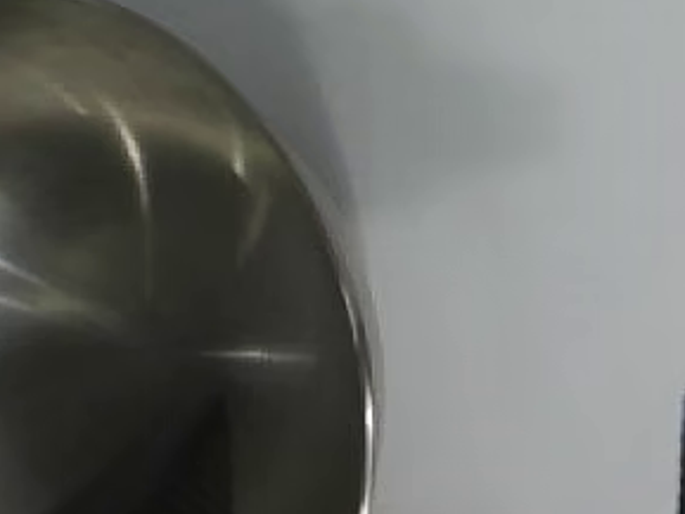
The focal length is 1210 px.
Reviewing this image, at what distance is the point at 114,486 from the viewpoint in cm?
10.0

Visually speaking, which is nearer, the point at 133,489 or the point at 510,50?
the point at 133,489

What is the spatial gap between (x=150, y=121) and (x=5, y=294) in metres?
0.07

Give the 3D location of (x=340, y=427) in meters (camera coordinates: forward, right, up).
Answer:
(0.349, 0.000, -0.048)

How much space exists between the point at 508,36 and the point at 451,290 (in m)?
0.08

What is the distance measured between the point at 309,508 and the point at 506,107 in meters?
0.12

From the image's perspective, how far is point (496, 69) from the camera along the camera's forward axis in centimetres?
34.8

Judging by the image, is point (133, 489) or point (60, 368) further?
point (60, 368)

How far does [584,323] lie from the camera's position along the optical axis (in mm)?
341

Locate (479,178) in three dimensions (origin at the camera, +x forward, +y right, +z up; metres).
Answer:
(0.349, 0.040, 0.023)

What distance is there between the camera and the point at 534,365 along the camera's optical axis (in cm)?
34.5

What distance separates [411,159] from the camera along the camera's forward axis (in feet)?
1.16

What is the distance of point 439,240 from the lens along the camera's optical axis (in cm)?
35.2

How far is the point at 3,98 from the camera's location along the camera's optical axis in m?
0.35

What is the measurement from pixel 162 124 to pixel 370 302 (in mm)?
80

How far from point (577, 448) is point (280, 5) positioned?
0.515 ft

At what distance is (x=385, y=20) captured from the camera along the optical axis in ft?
1.17

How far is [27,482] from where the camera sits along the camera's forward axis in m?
0.38

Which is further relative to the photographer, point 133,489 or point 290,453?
point 290,453

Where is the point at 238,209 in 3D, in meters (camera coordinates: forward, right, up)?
(0.360, -0.031, 0.014)
